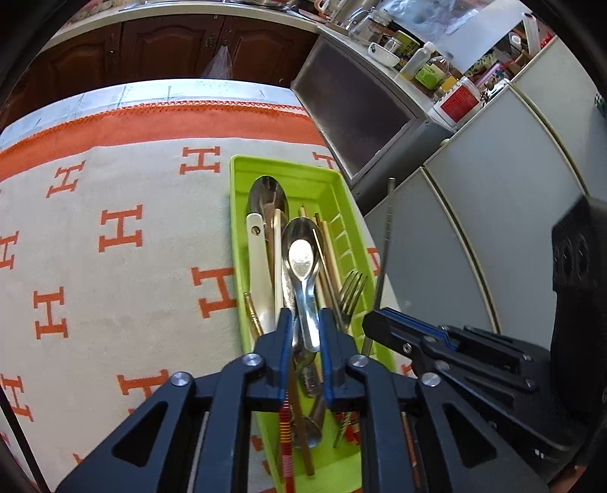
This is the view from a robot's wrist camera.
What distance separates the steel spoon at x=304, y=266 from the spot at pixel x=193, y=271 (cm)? 10 cm
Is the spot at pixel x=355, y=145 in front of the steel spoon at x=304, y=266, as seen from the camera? nope
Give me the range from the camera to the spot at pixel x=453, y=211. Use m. 0.45 m
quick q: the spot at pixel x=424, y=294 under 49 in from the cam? yep
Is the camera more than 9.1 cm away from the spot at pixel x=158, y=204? yep
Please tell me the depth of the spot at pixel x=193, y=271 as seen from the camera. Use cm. 18 cm
